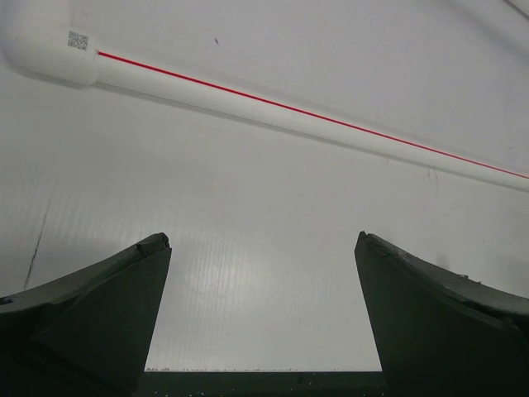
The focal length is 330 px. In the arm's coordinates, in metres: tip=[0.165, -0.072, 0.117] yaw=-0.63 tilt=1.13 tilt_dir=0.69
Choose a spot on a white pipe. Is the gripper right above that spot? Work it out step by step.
White pipe: at (314, 120)
Where the gripper would land: (193, 250)
Offset right in the picture ≈ 0.103 m
Offset up in the picture ≈ 0.121 m
Picture right, in the arm's axes = (cos(yaw), sin(yaw)) = (cos(-0.63), sin(-0.63)) = (0.808, -0.589)
Picture up, in the arm's axes = (-sin(yaw), cos(yaw)) = (0.589, 0.808)
Move = offset right × picture right + offset up × picture up = 0.103 × (0.808, -0.589) + 0.121 × (0.589, 0.808) = (0.154, 0.037) m
New position = tip + move = (0.165, -0.072) + (0.154, 0.037) = (0.319, -0.035) m
Length of the move = √(0.154² + 0.037²) = 0.158 m
Lined up (within 0.02 m)? 0.158 ≥ 0.02, so no
